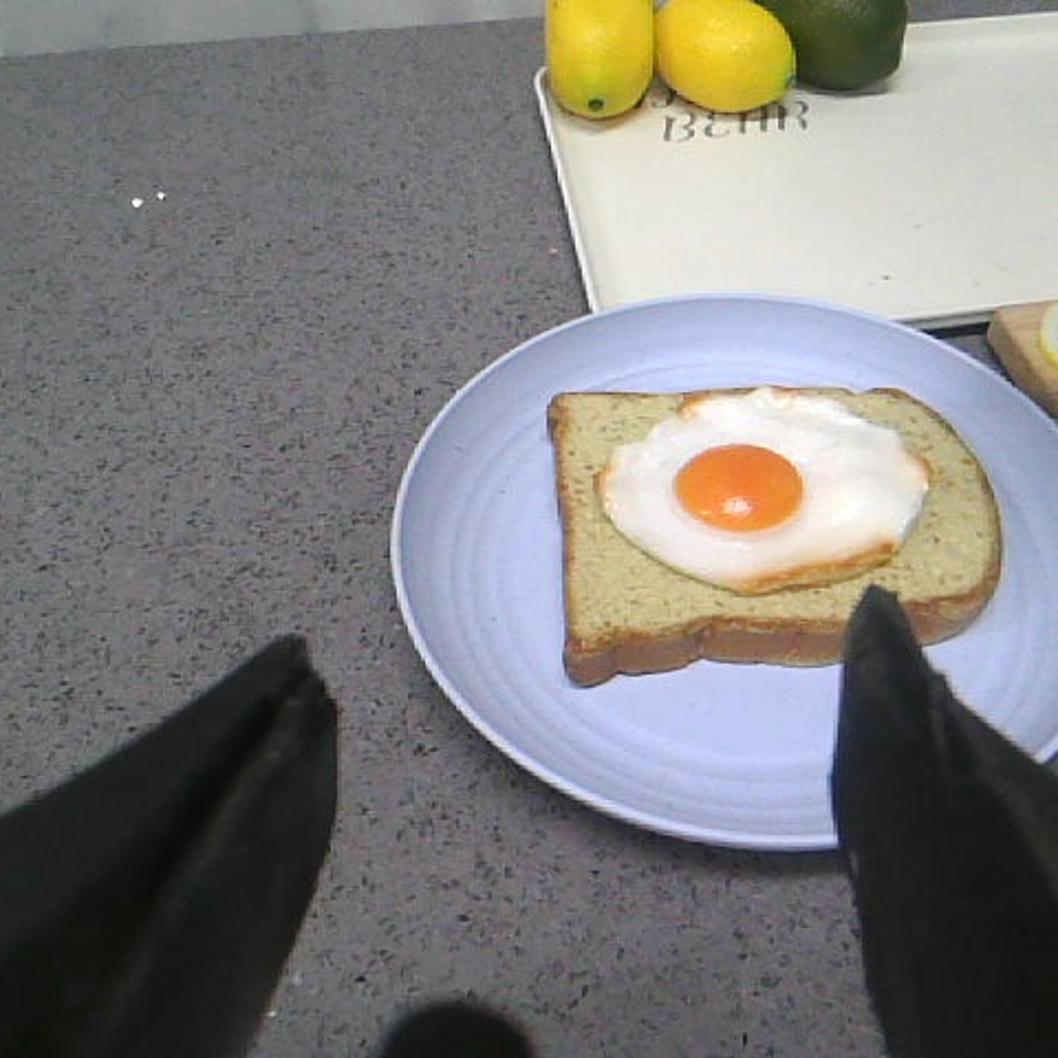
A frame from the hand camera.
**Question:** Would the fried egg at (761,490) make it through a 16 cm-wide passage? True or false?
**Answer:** true

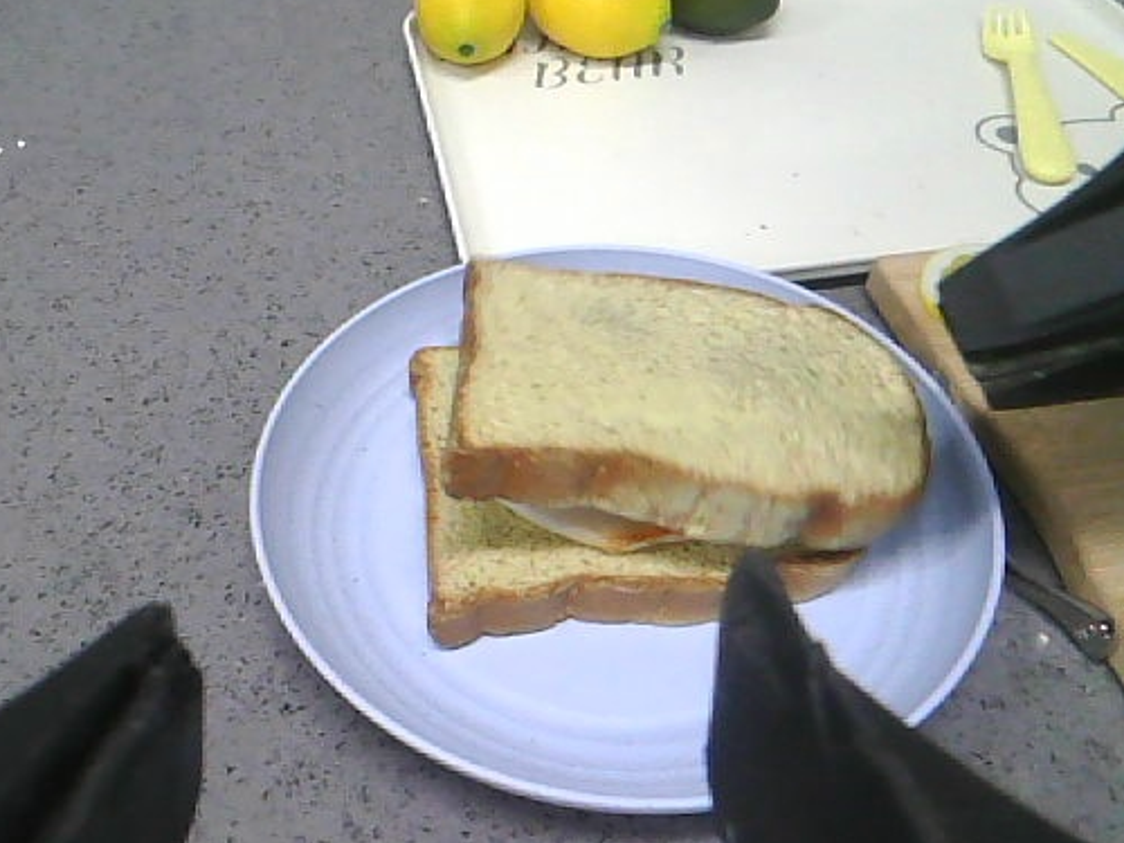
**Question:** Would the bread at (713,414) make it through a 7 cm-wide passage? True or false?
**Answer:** false

